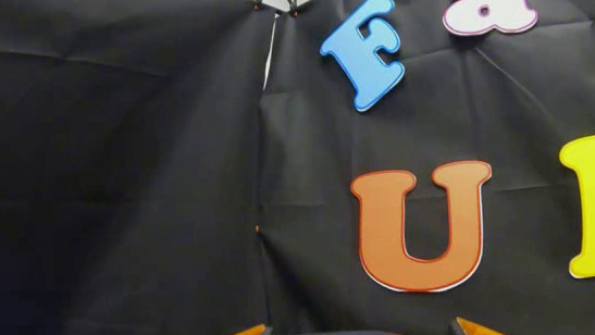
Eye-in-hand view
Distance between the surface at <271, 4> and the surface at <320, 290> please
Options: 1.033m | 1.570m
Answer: 1.033m
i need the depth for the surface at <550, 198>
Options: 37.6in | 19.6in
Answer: 19.6in
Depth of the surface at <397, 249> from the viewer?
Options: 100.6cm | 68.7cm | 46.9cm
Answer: 68.7cm
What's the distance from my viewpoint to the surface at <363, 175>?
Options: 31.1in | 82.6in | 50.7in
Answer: 31.1in
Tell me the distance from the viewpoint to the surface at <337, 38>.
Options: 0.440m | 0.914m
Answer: 0.914m
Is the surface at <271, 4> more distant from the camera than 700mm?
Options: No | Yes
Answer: Yes
